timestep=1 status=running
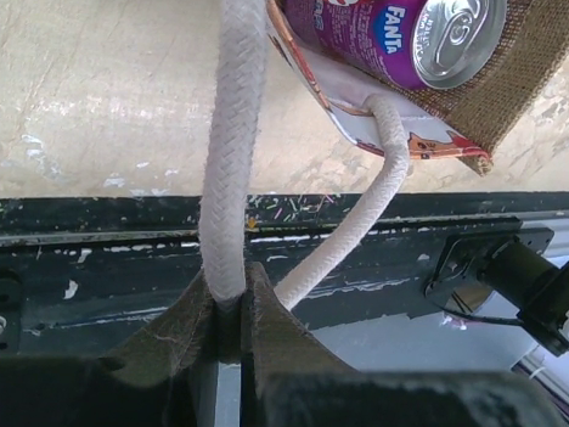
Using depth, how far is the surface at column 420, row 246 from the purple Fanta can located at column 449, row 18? The actual distance between the surface at column 420, row 246 and the purple Fanta can located at column 449, row 18 is close to 32.6cm.
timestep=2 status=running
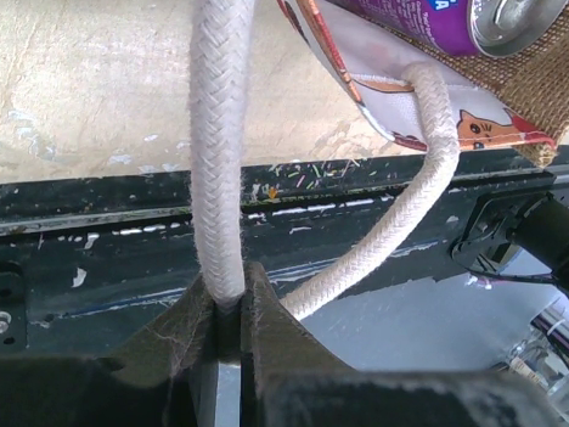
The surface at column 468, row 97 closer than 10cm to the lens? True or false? false
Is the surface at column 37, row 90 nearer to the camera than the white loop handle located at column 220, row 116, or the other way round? Of the white loop handle located at column 220, row 116 and the surface at column 37, row 90, nearest the camera position is the white loop handle located at column 220, row 116.
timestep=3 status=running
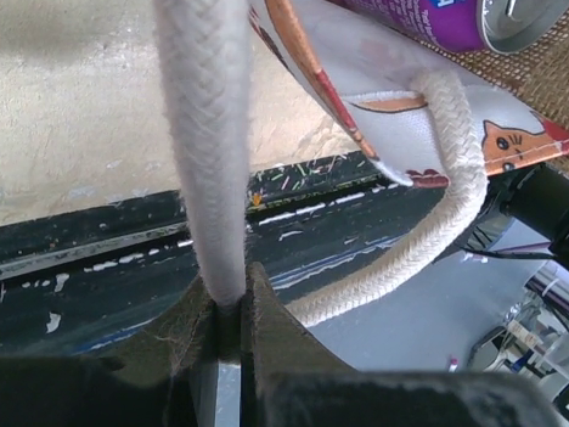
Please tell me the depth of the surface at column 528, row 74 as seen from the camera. In this image, the depth of the surface at column 528, row 74 is roughly 15.5cm.
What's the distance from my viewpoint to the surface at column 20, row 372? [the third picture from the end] By my estimate, the surface at column 20, row 372 is 3.2cm from the camera.
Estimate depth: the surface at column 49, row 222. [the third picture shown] The depth of the surface at column 49, row 222 is 22.9cm.
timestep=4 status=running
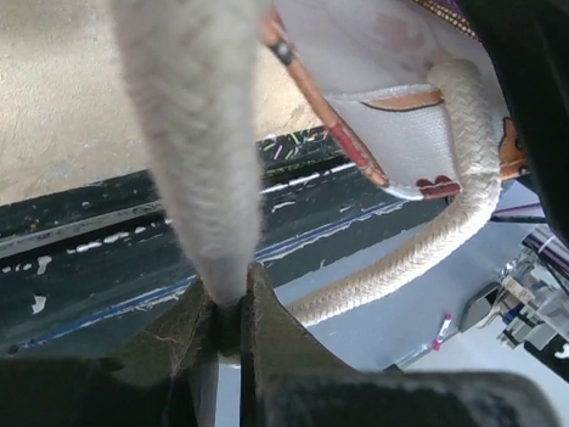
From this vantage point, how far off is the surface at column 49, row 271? The surface at column 49, row 271 is at a depth of 24.2cm.
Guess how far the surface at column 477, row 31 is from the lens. The estimated depth of the surface at column 477, row 31 from the camera is 11.2cm.
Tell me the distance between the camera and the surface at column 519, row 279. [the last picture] Looking through the camera, the surface at column 519, row 279 is about 84.5cm away.
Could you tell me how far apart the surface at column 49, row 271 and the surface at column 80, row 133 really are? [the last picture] As the crow flies, the surface at column 49, row 271 to the surface at column 80, row 133 is 8.4cm.
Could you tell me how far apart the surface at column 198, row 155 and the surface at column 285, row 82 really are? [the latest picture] Measured point to point, the surface at column 198, row 155 and the surface at column 285, row 82 are 18.8cm apart.
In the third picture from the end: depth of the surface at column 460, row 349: Relative to the camera, the surface at column 460, row 349 sits at a depth of 71.5cm.
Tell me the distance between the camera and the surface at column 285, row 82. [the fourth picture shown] From where the picture was taken, the surface at column 285, row 82 is about 25.7cm away.
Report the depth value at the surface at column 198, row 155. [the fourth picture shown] The surface at column 198, row 155 lies at roughly 8.0cm from the camera.
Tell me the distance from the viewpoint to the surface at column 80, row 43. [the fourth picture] The range from the camera to the surface at column 80, row 43 is 17.6cm.
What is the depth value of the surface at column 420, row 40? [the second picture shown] The surface at column 420, row 40 sits 19.2cm from the camera.
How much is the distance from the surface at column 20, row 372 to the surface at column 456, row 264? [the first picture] The 3D distance between the surface at column 20, row 372 and the surface at column 456, row 264 comes to 55.0cm.
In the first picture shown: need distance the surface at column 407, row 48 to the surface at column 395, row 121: Measured in 3D, the distance from the surface at column 407, row 48 to the surface at column 395, row 121 is 3.5cm.
